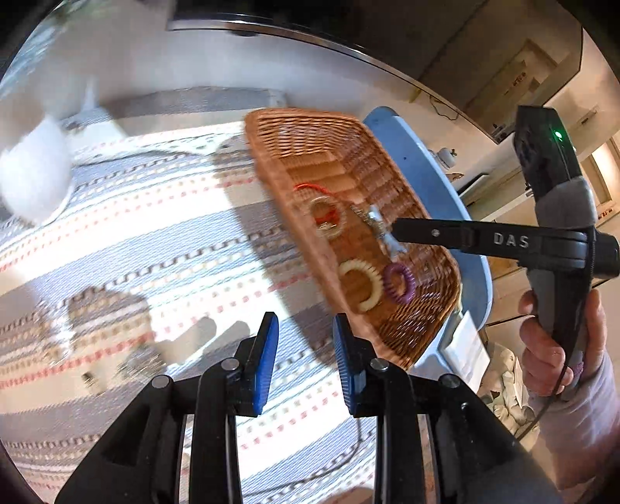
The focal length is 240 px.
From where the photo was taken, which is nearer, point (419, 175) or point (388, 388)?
point (388, 388)

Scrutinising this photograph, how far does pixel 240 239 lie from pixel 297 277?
0.226ft

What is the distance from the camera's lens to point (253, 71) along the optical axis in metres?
0.251

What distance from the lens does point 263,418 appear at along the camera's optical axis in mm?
176

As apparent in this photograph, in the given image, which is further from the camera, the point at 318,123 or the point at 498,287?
the point at 498,287

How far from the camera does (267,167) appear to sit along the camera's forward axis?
19.0 cm

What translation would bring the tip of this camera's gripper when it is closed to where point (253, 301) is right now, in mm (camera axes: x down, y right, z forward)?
(5, -50, 84)

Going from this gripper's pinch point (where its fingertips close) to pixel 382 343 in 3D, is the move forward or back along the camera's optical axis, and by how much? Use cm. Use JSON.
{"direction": "forward", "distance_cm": 4.7}

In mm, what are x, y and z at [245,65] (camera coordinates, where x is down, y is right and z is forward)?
(-260, -84, 237)

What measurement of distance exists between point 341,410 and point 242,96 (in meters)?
0.404

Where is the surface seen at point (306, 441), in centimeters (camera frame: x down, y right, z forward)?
(17.7, -0.1, 17.9)

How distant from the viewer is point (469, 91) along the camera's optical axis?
0.897ft

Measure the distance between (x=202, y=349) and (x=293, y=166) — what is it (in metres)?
0.227

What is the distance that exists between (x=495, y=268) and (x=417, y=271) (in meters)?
2.409

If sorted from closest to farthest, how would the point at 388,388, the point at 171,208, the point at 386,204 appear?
the point at 388,388 → the point at 171,208 → the point at 386,204

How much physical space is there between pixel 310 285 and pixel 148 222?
17.9 cm

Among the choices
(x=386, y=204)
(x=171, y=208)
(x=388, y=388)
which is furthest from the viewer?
(x=386, y=204)

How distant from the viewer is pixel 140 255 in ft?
0.596

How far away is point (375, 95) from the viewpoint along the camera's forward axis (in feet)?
1.248

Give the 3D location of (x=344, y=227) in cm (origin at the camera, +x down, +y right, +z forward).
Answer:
(-3.4, 4.1, 26.8)

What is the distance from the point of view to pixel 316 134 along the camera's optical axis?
0.932 ft

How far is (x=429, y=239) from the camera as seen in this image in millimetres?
154

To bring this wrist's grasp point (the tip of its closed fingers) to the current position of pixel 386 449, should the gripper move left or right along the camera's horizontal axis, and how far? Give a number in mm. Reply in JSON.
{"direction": "right", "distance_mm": 20}

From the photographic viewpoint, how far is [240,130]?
0.266 meters

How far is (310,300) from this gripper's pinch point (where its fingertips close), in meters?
0.108

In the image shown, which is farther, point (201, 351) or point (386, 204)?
point (386, 204)

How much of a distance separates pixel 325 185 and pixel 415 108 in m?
0.394
